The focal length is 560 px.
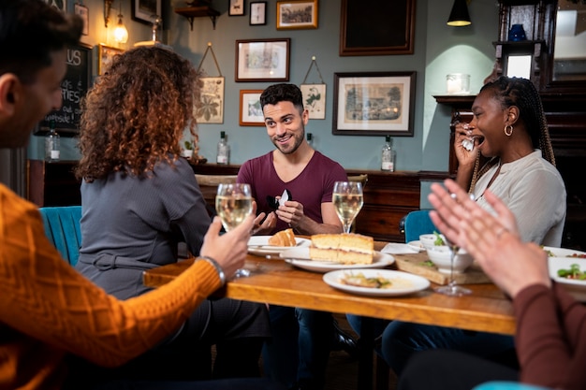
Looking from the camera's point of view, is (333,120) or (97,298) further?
(333,120)

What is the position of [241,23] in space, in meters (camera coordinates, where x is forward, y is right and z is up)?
(5.80, -0.54, 1.77)

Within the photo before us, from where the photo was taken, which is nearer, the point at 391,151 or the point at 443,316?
the point at 443,316

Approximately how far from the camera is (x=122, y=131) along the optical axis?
164 centimetres

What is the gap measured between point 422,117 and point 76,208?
3.71 meters

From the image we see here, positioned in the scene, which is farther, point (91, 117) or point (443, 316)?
point (91, 117)

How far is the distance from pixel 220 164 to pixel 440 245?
4.47m

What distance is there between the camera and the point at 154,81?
1.70 m

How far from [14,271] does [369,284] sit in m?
0.71

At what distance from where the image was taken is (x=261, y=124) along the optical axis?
226 inches

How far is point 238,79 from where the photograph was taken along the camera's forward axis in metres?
5.82

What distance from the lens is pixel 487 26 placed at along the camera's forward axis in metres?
4.61

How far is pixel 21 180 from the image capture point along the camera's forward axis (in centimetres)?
448

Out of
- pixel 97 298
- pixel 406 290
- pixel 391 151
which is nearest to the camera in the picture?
pixel 97 298

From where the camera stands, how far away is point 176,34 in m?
6.10

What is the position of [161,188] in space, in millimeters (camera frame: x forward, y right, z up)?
(1576, -368, 18)

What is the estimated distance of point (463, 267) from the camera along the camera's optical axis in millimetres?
1374

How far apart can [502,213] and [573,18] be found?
3.78 m

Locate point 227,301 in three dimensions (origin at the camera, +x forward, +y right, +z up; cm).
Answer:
(165, -19, -31)

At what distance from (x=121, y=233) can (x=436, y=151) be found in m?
3.73

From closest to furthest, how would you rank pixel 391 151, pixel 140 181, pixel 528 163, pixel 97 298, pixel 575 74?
pixel 97 298 < pixel 140 181 < pixel 528 163 < pixel 575 74 < pixel 391 151

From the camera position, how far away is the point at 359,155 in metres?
5.41

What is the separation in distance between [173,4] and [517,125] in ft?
15.5
